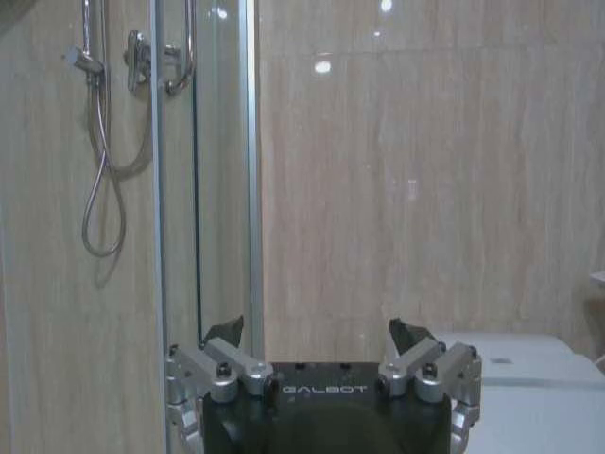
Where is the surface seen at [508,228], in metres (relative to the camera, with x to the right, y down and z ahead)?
(0.563, -0.001, 0.837)

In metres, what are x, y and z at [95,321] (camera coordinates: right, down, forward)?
(-0.643, 0.215, 0.957)

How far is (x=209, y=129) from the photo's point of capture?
0.610 m

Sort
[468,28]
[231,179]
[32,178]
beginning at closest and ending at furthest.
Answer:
[231,179] < [468,28] < [32,178]

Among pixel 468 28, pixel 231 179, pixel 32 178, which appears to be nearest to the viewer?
pixel 231 179

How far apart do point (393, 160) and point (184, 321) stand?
65.4 cm

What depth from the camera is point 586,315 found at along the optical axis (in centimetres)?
79.6

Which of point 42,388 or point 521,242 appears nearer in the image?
point 521,242

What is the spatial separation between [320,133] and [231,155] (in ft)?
0.907

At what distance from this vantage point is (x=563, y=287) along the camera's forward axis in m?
0.809

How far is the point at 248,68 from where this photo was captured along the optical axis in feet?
2.931

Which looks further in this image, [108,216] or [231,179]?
[108,216]

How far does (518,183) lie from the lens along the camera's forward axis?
0.839m

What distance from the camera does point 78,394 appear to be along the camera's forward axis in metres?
0.945

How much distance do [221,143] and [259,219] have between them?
0.804 ft

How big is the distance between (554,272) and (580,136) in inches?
11.15

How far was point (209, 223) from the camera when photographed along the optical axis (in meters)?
0.594

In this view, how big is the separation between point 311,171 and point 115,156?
60.8 centimetres

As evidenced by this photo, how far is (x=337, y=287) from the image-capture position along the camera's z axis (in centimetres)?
87.8

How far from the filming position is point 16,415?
0.947m

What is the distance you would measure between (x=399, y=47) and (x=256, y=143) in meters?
0.464

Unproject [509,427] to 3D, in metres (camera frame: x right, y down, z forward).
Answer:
(0.334, 0.241, 0.490)
